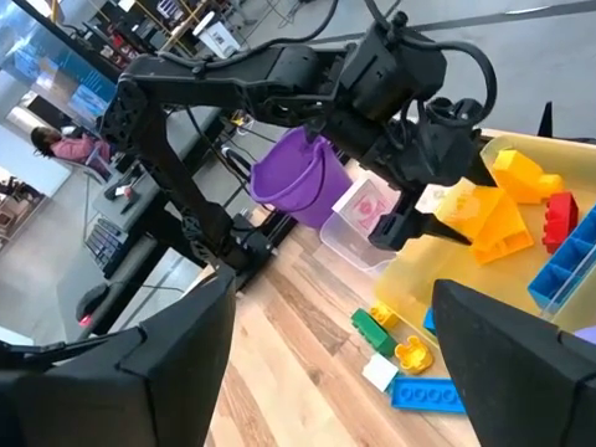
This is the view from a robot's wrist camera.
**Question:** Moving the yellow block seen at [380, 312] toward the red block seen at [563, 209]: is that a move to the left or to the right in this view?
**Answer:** right

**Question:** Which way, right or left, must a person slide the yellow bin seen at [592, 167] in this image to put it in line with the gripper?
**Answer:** left

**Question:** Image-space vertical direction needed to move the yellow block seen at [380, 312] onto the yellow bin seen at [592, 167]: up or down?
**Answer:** up

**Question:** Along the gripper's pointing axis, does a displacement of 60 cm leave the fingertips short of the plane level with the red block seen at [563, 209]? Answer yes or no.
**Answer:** No.

